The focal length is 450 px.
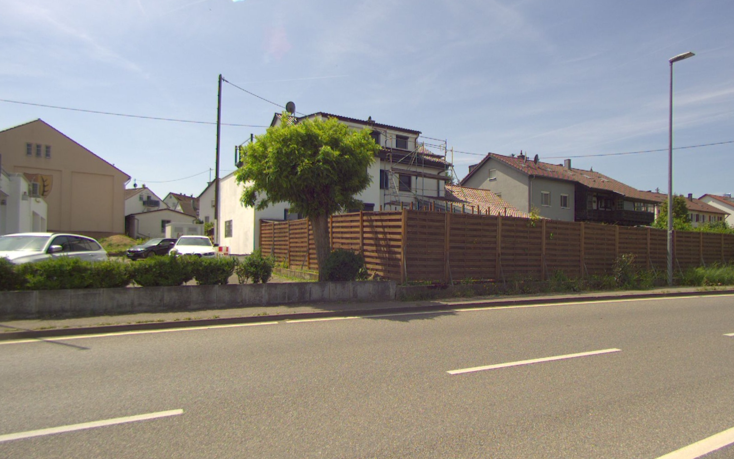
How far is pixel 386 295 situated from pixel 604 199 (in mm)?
43744

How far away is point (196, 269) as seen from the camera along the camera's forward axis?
9337 millimetres

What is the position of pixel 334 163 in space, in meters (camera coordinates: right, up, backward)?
(-0.72, 1.40, -9.97)

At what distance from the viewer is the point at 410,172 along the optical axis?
30.1 m

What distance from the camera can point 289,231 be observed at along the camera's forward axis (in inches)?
684

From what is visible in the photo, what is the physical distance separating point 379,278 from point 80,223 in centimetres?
4727

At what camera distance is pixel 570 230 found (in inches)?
570

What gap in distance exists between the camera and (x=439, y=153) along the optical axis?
105 feet

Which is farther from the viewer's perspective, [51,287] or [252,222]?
[252,222]

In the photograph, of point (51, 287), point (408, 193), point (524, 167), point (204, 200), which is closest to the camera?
point (51, 287)

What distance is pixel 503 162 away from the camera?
42.0 metres

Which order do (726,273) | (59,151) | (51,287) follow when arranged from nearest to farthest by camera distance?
(51,287) → (726,273) → (59,151)

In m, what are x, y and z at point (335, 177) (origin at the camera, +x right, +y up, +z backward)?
(-0.75, 1.20, -10.82)

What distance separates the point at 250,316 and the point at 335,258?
2.81 metres

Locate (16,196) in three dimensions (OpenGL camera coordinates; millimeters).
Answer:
(-13795, 1245, -17637)

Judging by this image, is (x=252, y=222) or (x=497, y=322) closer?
(x=497, y=322)

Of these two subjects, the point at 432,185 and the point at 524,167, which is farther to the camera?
the point at 524,167

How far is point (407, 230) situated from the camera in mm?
11301

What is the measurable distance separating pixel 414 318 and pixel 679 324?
16.2ft

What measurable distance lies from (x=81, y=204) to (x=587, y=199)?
2012 inches

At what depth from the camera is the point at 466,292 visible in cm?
1164

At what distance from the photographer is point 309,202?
1099 centimetres

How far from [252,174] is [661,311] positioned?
9722 millimetres
